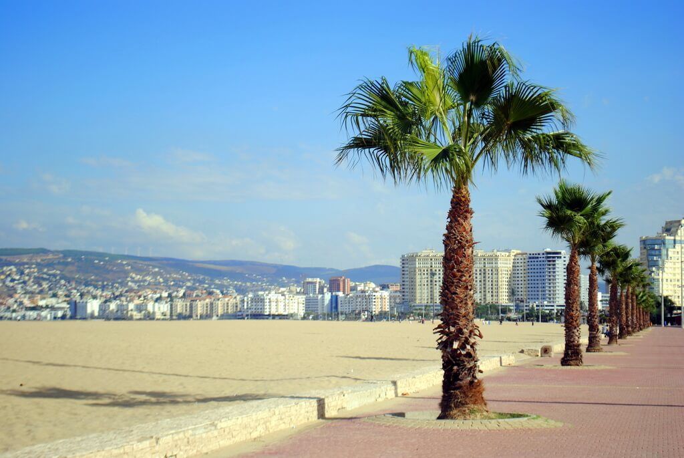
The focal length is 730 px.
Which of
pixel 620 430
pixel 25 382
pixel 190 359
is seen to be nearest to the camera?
pixel 620 430

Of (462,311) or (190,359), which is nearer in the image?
(462,311)

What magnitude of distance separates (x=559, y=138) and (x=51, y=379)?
13162 millimetres

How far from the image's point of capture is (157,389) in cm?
1547

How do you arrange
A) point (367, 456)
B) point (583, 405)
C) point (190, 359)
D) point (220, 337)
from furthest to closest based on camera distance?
point (220, 337)
point (190, 359)
point (583, 405)
point (367, 456)

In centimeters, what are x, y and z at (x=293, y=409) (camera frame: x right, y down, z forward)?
(-60, 225, 916)

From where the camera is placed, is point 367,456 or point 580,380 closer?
point 367,456

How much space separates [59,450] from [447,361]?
16.7ft

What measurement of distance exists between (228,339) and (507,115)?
30.5 metres

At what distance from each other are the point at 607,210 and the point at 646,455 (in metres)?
14.9

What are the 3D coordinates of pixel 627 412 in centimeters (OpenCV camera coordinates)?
(416, 266, 1070)

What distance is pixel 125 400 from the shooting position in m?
13.8

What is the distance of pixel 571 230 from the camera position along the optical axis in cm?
1930

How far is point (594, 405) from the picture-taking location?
452 inches

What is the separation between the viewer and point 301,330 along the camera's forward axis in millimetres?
59500

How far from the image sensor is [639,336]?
48625 millimetres

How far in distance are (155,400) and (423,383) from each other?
499cm

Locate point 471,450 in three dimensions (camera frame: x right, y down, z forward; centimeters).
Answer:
(134, 228, 758)

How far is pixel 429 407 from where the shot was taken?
36.5ft

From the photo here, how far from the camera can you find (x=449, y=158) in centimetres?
921

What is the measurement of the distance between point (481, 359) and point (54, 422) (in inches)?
425

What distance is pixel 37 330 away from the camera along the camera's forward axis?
48.1 meters

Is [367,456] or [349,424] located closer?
[367,456]
